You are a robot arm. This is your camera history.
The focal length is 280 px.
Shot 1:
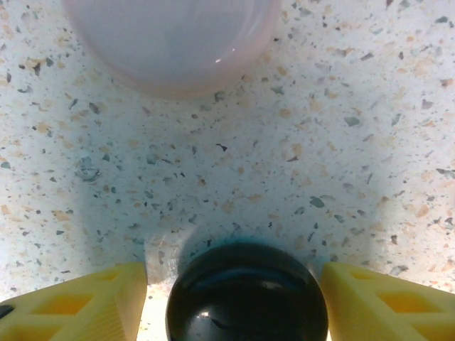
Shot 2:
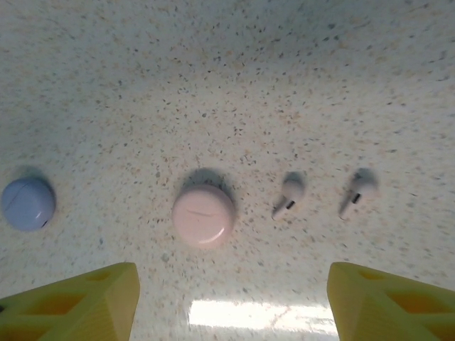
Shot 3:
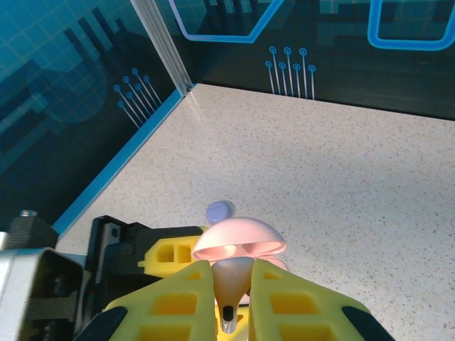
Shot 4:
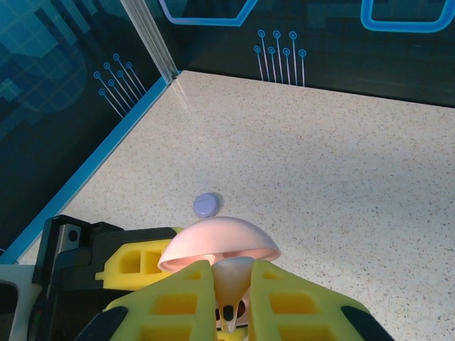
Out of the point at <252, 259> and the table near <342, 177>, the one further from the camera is the table near <342, 177>.
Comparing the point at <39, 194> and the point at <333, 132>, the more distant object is the point at <39, 194>.
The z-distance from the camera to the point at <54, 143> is 656 millimetres.
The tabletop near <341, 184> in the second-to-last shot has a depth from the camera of 527 millimetres.
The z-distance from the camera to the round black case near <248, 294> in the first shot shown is 78 millimetres.
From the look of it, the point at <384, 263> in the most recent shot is 404 millimetres from the camera.
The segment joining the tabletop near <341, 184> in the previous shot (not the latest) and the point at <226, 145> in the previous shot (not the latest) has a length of 278 millimetres.
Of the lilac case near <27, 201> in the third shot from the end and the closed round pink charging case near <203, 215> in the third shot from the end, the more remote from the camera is the lilac case.
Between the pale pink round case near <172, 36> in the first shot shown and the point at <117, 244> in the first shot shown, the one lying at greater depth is the point at <117, 244> in the first shot shown.
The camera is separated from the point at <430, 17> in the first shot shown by 73 millimetres.
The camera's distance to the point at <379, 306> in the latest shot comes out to 377 millimetres.
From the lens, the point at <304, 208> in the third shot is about 518 millimetres away.
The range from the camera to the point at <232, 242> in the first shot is 92 millimetres.
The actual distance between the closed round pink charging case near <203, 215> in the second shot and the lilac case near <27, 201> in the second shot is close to 164 millimetres.
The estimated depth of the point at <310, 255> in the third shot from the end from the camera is 208 millimetres.
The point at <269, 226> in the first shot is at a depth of 90 millimetres.
